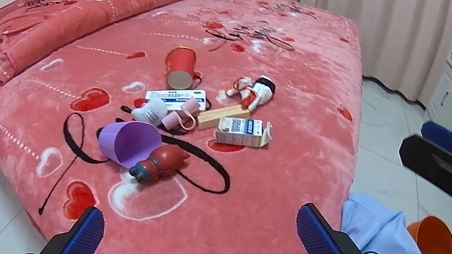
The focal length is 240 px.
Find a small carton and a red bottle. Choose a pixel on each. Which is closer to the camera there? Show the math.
Small carton: pixel (242, 132), depth ≈ 35.7 cm
Red bottle: pixel (160, 167), depth ≈ 31.5 cm
Comparison: 31.5 < 35.7
Closer to the camera: red bottle
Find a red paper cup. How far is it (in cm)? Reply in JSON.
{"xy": [180, 66], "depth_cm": 46.5}
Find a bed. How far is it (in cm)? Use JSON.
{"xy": [279, 60], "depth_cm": 60.9}
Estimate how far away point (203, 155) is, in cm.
36.0
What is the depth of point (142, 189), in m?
0.311
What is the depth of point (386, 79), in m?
1.510
